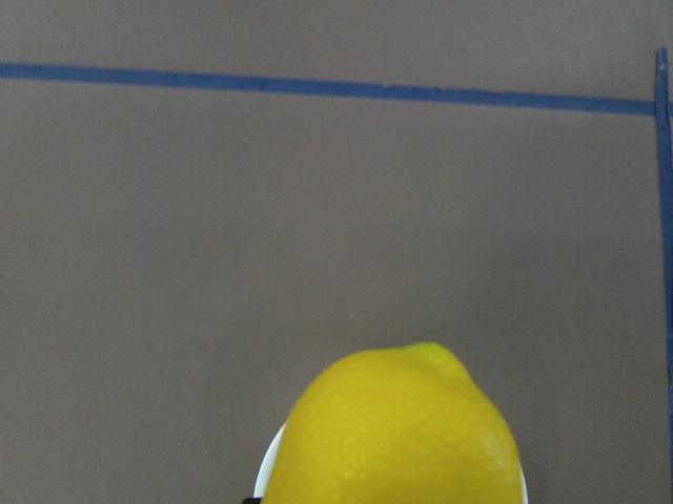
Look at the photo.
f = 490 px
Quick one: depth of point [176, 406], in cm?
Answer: 25.9 centimetres
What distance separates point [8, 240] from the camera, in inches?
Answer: 10.5 inches
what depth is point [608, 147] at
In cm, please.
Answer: 28.8 centimetres
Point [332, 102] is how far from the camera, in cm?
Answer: 28.4 centimetres
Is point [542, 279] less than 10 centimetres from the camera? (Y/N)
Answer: N
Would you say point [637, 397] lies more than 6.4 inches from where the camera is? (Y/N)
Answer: Y
